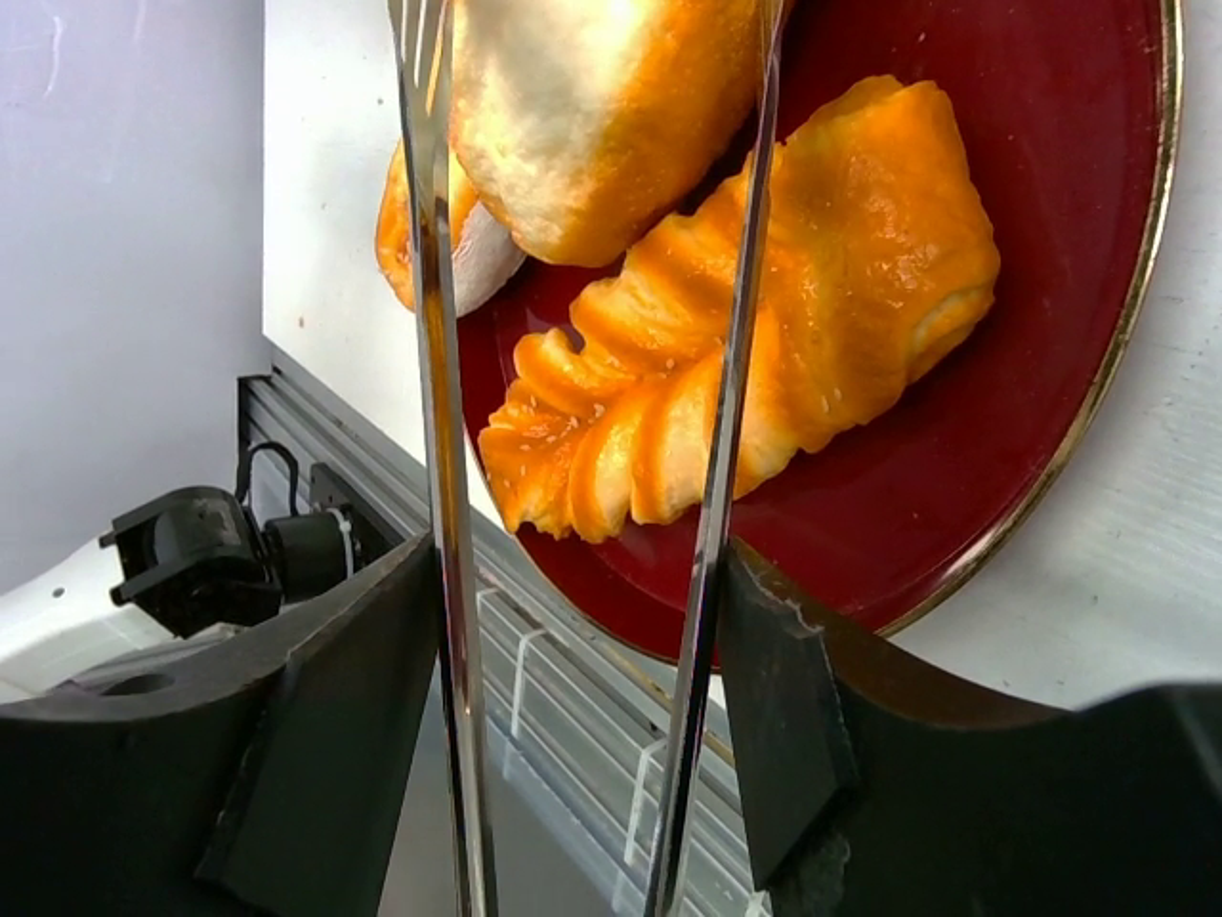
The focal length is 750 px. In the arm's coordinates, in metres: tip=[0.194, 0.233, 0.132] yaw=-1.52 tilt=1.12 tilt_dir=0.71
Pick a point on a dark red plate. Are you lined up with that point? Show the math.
Dark red plate: at (881, 520)
Where the gripper would land if it went straight down: (893, 505)
Gap right in the image ≈ -0.003 m
Gap up in the image ≈ -0.005 m
Image right, in the arm's axes = (cos(yaw), sin(yaw)) = (cos(-1.52), sin(-1.52)) = (0.051, -0.999)
Image up, in the arm's axes = (-sin(yaw), cos(yaw)) = (0.999, 0.051)
Move = gap right × image right + gap up × image up = -0.003 × (0.051, -0.999) + (-0.005) × (0.999, 0.051) = (-0.005, 0.003) m
Goal = tip + move = (0.194, 0.233) + (-0.005, 0.003) = (0.189, 0.236) m
Length of the move = √((-0.005)² + 0.003²) = 0.006 m
Lined up (within 0.02 m)? 0.006 < 0.02, so yes
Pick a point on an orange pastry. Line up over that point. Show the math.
Orange pastry: at (881, 256)
Where the gripper would land if it went straight down: (893, 505)
Gap right in the image ≈ 0.019 m
Gap up in the image ≈ 0.064 m
Image right, in the arm's axes = (cos(yaw), sin(yaw)) = (cos(-1.52), sin(-1.52)) = (0.051, -0.999)
Image up, in the arm's axes = (-sin(yaw), cos(yaw)) = (0.999, 0.051)
Move = gap right × image right + gap up × image up = 0.019 × (0.051, -0.999) + 0.064 × (0.999, 0.051) = (0.065, -0.016) m
Goal = tip + move = (0.194, 0.233) + (0.065, -0.016) = (0.259, 0.217) m
Length of the move = √(0.065² + (-0.016)²) = 0.067 m
Lined up already (within 0.02 m)? 0.067 ≥ 0.02, so no
